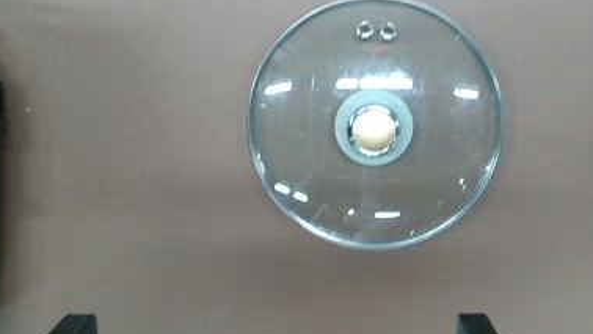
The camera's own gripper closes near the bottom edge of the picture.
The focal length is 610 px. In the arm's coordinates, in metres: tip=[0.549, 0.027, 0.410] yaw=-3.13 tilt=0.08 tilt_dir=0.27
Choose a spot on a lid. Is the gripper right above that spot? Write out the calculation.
Lid: pixel (377, 130)
Where the gripper would land: (338, 120)
Gap right in the picture ≈ 0.034 m
Gap up in the picture ≈ -0.005 m
Picture right, in the arm's axes = (cos(yaw), sin(yaw)) = (cos(-3.13), sin(-3.13)) = (-1.000, -0.012)
Picture up, in the arm's axes = (-sin(yaw), cos(yaw)) = (0.012, -1.000)
Move = gap right × picture right + gap up × picture up = 0.034 × (-1.000, -0.012) + (-0.005) × (0.012, -1.000) = (-0.034, 0.005) m
Target = tip + move = (0.549, 0.027) + (-0.034, 0.005) = (0.515, 0.032) m
Length of the move = √((-0.034)² + 0.005²) = 0.034 m
Lined up (within 0.02 m)? 0.034 ≥ 0.02, so no
